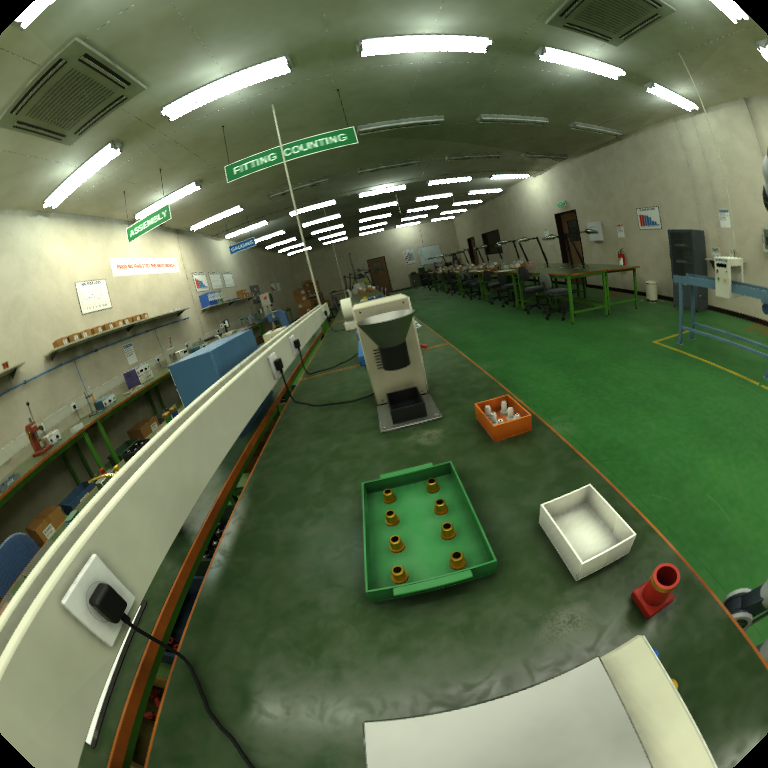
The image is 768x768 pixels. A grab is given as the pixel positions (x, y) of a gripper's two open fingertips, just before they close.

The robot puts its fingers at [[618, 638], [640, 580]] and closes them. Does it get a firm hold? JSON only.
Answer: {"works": false, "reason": "slips"}

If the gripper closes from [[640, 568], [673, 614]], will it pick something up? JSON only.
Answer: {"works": true}

